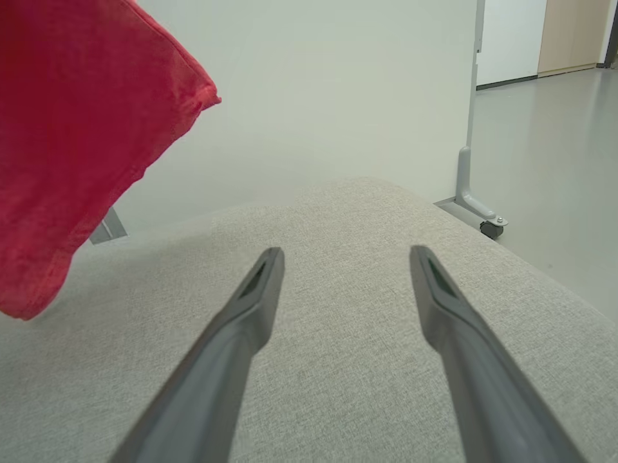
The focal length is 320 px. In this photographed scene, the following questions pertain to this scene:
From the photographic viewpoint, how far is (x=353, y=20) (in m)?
0.692

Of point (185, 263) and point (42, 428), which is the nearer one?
point (42, 428)

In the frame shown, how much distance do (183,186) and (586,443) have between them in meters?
0.771

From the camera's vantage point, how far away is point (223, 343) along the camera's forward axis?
0.241ft

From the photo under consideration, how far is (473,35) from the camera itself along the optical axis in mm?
776

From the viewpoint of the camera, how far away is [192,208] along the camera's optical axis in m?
0.779

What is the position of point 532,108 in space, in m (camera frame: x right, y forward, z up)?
(1.518, 2.020, 0.837)

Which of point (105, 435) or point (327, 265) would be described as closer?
point (105, 435)

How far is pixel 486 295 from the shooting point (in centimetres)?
26.0

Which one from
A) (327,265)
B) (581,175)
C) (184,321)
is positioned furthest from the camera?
(581,175)

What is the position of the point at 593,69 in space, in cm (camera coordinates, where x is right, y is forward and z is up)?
(286.4, 287.9, 163.7)

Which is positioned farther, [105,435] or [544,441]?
[105,435]

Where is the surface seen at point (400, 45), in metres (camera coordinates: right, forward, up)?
(0.221, 0.743, 0.449)

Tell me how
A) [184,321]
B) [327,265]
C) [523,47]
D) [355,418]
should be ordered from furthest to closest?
[523,47], [327,265], [184,321], [355,418]

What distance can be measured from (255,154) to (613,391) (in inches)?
28.47

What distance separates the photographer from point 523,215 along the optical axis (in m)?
1.001

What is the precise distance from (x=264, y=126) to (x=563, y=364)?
2.273ft

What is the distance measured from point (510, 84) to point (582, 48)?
88.5cm

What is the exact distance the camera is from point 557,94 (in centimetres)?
226.7

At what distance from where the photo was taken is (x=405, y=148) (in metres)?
0.869

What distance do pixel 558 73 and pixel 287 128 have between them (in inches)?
135.86

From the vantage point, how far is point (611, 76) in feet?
8.353

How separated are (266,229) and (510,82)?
3340 mm
